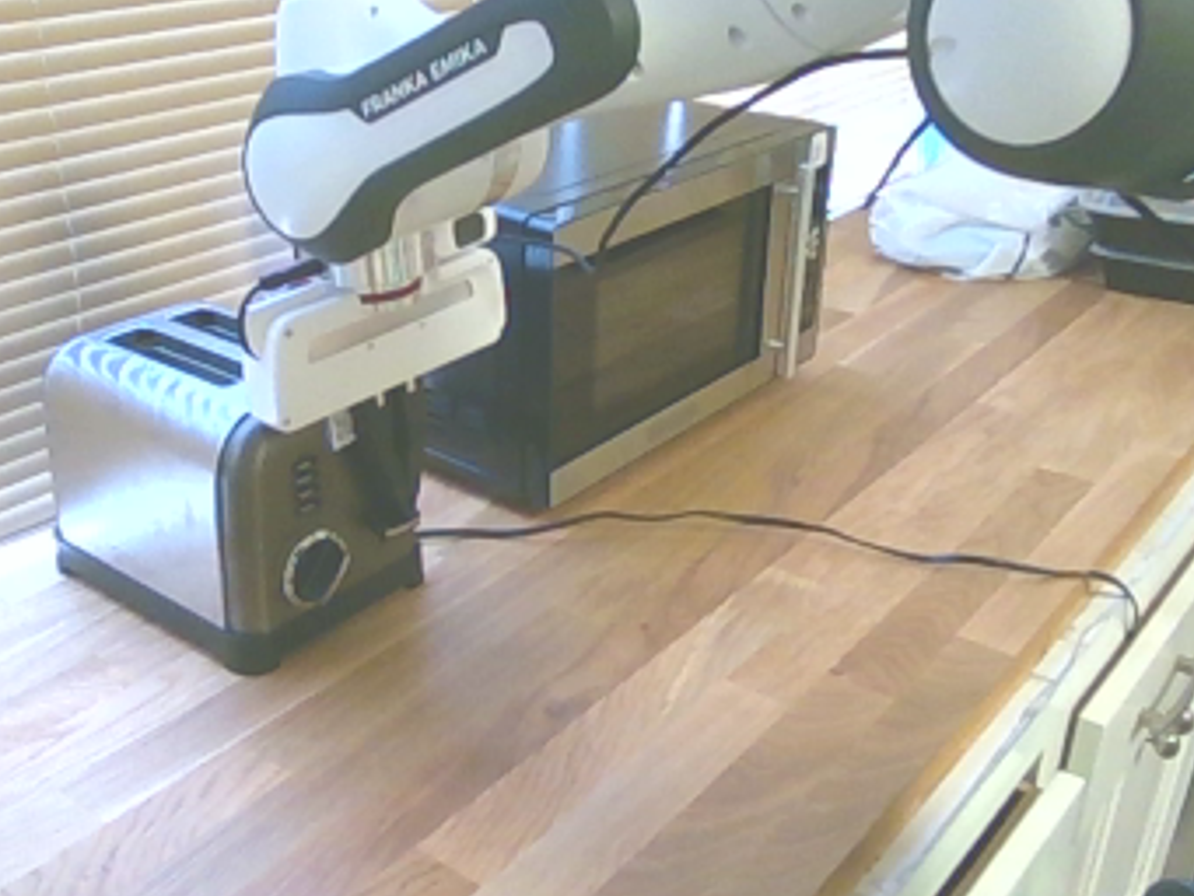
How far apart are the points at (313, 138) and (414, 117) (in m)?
0.064
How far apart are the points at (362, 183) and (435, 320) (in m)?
0.241
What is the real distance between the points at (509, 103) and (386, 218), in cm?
11.6
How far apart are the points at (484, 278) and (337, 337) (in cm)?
12.3
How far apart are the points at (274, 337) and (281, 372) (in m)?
0.022
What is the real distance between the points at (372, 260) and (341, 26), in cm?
13.7
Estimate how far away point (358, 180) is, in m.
0.696
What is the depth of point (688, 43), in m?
0.600
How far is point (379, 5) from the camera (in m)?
0.791
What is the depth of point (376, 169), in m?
0.687
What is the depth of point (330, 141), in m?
0.694
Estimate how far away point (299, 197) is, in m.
0.714
